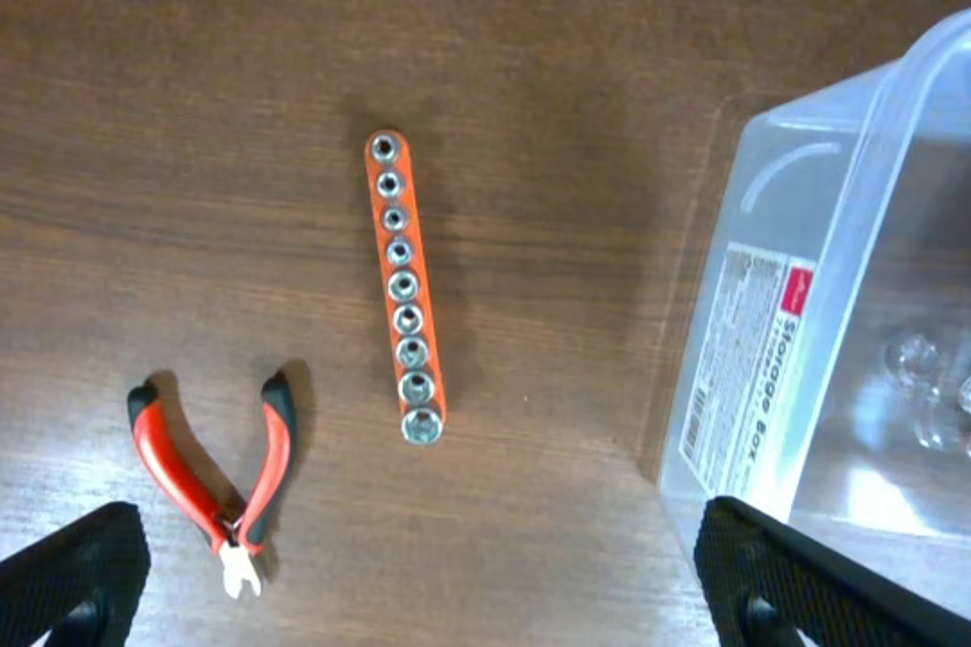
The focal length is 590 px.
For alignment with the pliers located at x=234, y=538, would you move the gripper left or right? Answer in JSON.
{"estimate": "left"}
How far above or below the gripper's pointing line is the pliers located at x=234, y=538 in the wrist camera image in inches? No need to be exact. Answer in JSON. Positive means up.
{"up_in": -5}
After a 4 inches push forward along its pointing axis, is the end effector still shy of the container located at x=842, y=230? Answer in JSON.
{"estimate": false}
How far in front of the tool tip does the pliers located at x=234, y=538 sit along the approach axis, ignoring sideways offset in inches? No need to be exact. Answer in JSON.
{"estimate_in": 5}
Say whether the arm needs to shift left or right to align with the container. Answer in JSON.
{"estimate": "right"}
